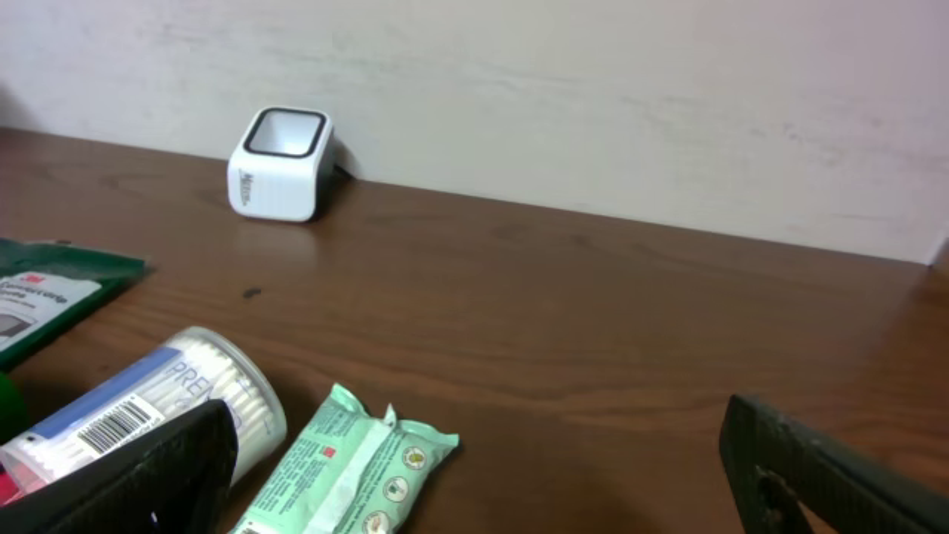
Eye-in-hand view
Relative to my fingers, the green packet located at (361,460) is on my left.
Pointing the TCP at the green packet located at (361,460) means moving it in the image down.
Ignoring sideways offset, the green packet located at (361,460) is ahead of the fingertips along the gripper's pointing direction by 107 millimetres.
